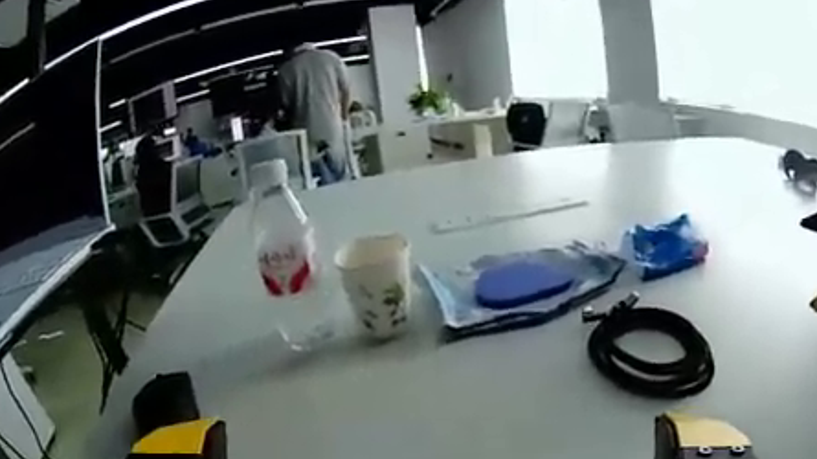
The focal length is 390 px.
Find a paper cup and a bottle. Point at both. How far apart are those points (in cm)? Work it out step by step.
Paper cup: pixel (380, 292), depth ≈ 33.5 cm
Bottle: pixel (283, 239), depth ≈ 31.2 cm
Difference across the image ≈ 9.3 cm
Depth difference = 33.5 − 31.2 = 2.3 cm
Total distance = √(difference across the image² + depth difference²) = √(9.3² + 2.3²) = 9.6 cm
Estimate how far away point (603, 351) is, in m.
0.288
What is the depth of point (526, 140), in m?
2.554
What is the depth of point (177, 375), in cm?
29.6
